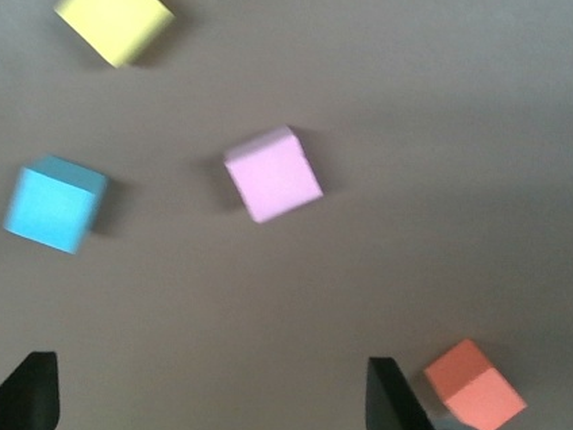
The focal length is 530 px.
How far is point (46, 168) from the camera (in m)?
0.469
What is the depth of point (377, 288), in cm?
55.3
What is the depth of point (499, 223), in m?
0.539
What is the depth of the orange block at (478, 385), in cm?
53.0
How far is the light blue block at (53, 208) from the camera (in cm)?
49.2
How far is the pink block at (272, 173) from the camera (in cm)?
45.8
